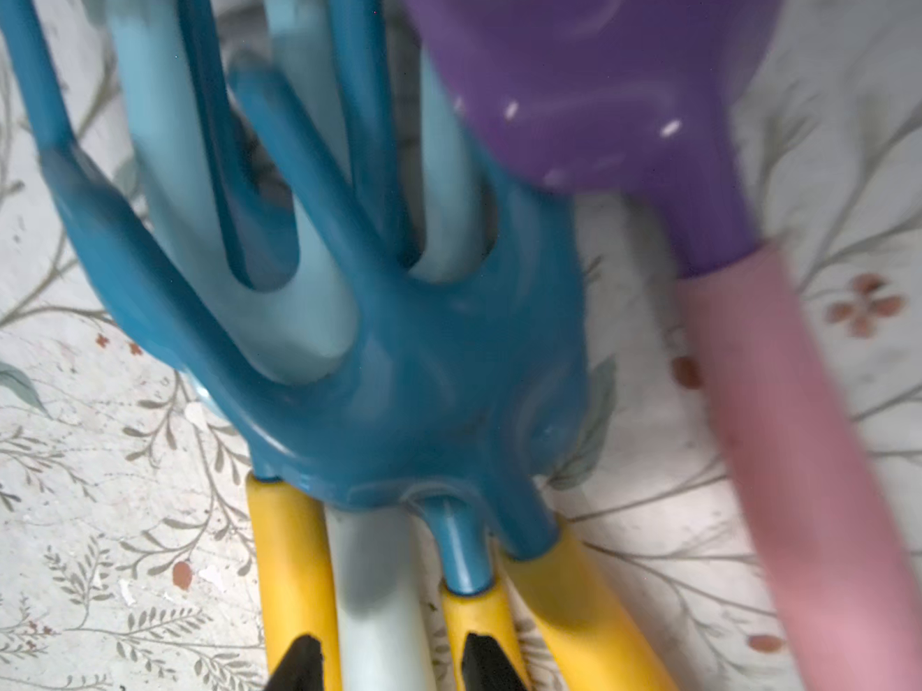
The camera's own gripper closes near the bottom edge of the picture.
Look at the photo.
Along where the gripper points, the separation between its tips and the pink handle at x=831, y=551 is 1.0 centimeters.
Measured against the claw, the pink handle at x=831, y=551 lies right.
